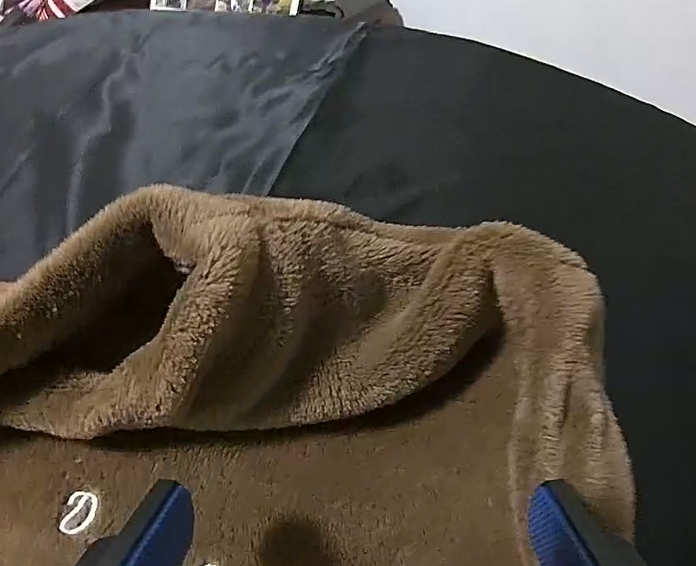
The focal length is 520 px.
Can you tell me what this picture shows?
A brown, fuzzy piece of fabric lies partly folded on a black-covered surface, with two blue-padded gripper fingers at the bottom edge.
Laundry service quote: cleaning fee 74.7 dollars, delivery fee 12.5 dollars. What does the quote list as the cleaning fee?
The cleaning fee is 74.7 dollars.
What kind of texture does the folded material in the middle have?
Soft, fuzzy pile
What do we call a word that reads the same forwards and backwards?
A word that reads the same in both directions is called a palindrome.
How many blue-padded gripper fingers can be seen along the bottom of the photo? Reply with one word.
Two
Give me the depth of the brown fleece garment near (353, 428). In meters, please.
0.152
